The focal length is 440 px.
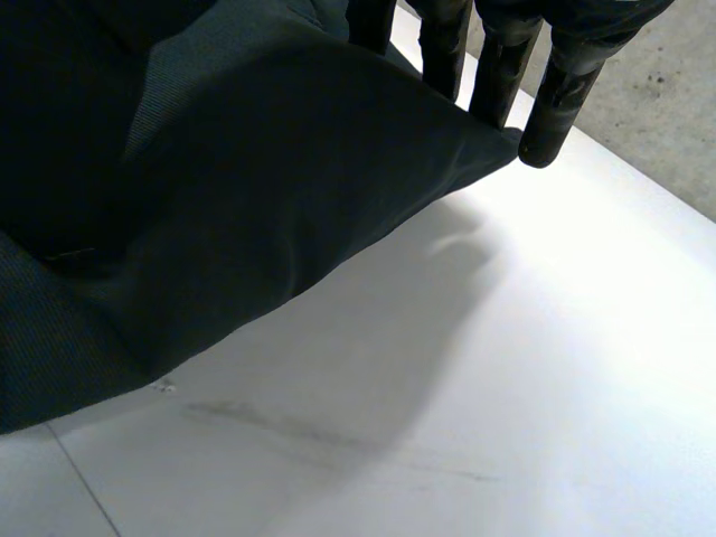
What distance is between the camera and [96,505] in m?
0.079

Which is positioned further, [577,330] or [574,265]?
[574,265]

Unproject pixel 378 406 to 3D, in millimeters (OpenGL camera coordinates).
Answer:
(7, -38, -119)

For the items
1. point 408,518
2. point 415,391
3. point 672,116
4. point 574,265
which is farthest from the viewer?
point 672,116

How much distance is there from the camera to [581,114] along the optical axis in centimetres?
48.8

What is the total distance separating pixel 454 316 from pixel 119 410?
0.110 m

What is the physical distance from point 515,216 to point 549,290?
2.24 inches

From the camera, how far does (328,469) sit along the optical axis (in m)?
0.101

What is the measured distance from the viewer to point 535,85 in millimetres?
506

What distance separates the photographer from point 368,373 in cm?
12.6

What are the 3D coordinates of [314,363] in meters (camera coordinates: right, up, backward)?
(-0.011, -0.027, -0.121)

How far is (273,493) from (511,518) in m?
0.062

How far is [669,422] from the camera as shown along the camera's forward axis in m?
0.166

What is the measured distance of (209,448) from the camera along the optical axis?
0.094 meters

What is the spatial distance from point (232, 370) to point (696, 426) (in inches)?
7.09

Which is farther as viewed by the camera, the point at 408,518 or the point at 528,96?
the point at 528,96

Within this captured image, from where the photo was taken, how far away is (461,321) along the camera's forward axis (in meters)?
0.159
